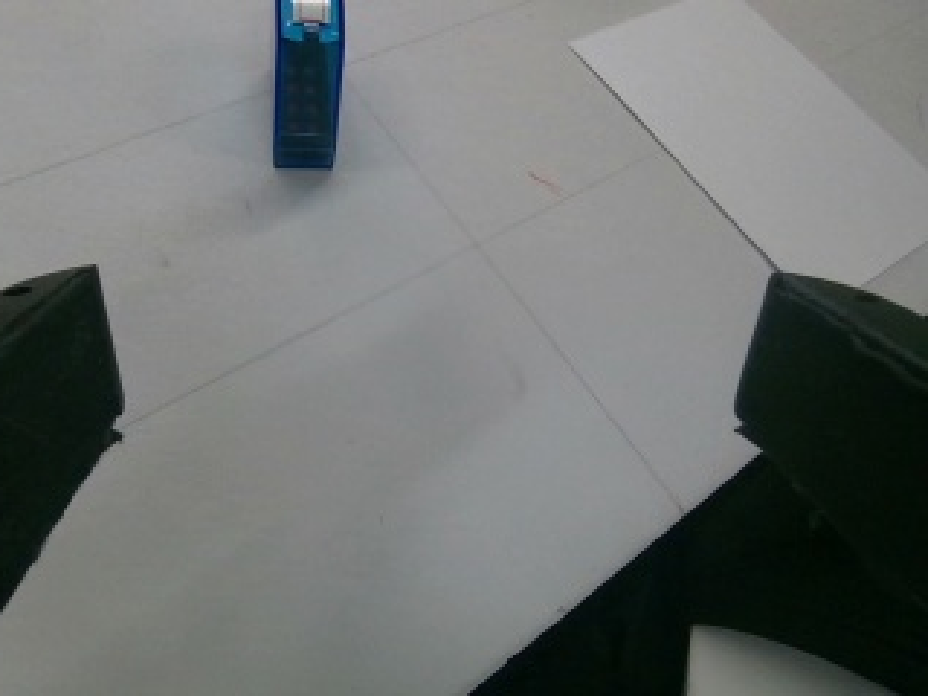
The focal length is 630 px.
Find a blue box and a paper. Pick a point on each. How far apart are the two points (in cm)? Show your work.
Blue box: pixel (308, 85), depth: about 18.6 cm
Paper: pixel (772, 137), depth: about 26.2 cm
Difference in the image plane: about 18.5 cm
Depth difference = 26.2 - 18.6 = 7.6 cm
Straight-line distance = sqrt(difference in the image plane^2 + depth difference^2) = sqrt(18.5^2 + 7.6^2) = 20.0 cm
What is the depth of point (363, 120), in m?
0.23
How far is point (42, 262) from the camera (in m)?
0.19
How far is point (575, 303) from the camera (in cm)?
21.2
